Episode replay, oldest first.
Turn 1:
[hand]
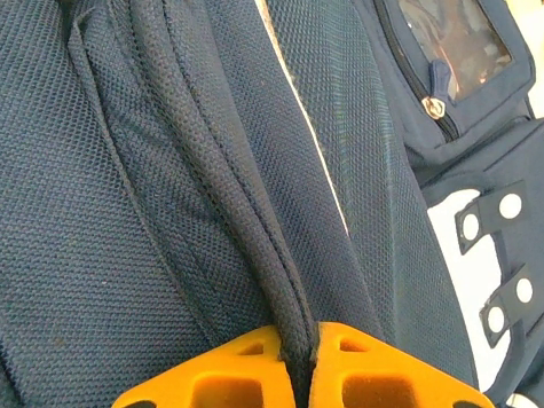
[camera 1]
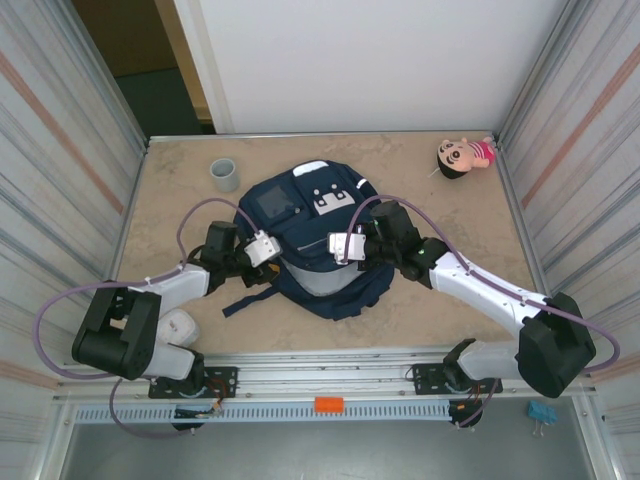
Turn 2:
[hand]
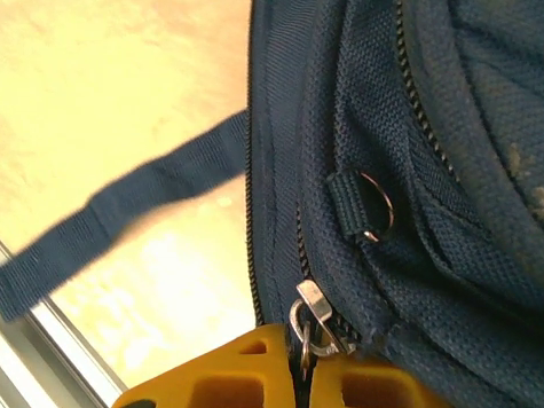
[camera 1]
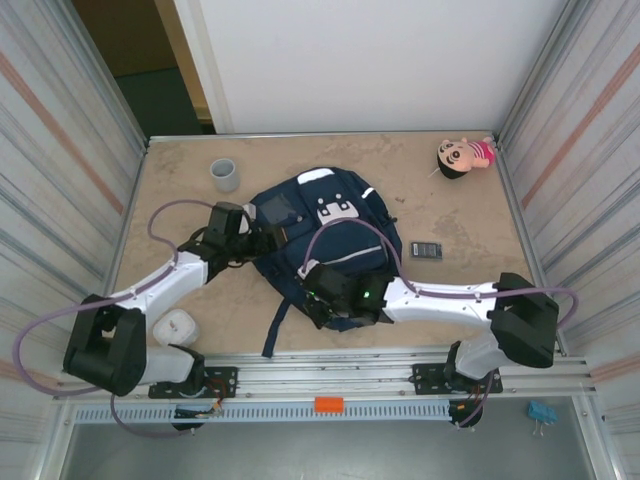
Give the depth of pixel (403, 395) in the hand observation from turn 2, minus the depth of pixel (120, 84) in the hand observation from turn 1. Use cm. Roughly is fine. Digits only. -2
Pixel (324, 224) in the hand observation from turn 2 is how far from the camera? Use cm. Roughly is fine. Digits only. 7
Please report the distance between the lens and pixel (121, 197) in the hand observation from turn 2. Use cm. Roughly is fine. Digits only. 20
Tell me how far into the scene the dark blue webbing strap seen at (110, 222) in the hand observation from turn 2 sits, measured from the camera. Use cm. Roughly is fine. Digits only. 20
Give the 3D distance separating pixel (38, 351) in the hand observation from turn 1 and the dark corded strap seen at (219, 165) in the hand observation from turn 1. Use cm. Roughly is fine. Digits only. 5
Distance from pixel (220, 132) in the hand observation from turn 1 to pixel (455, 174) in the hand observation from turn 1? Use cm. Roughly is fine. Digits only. 19
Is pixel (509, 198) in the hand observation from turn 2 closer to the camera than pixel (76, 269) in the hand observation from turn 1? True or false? True.
